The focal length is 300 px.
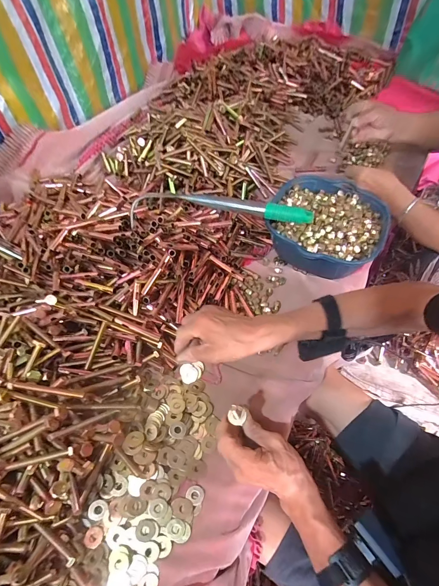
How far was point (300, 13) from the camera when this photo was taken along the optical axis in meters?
1.262

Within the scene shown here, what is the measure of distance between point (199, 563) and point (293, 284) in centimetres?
48.1

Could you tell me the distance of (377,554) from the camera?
27.2cm

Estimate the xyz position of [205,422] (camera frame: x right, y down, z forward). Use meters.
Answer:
(-0.019, 0.205, 0.428)

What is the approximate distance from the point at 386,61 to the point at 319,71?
275 millimetres

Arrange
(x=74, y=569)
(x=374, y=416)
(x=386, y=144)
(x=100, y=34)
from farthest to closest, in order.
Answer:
(x=100, y=34) → (x=386, y=144) → (x=374, y=416) → (x=74, y=569)

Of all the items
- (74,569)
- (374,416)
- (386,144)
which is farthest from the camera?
(386,144)

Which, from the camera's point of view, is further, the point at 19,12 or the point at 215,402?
the point at 19,12

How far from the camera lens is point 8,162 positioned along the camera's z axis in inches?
35.42

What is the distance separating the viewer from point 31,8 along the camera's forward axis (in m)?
0.906

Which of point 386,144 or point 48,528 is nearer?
point 48,528

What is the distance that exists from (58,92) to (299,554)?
1240mm

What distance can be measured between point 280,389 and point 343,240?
1.000 feet

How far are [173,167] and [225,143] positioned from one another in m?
0.152

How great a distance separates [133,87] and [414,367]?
4.361 ft

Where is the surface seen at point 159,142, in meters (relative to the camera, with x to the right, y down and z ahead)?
(-0.135, -0.336, 0.833)

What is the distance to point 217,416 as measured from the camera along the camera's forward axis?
1.418 feet

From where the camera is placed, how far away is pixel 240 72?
3.613ft

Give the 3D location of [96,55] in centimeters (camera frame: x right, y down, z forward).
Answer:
(-33.8, -64.0, 105.8)

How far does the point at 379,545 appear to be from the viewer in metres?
0.278

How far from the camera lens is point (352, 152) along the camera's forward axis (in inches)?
34.72

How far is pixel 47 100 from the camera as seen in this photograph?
98.6 cm

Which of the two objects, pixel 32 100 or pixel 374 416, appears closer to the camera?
pixel 374 416
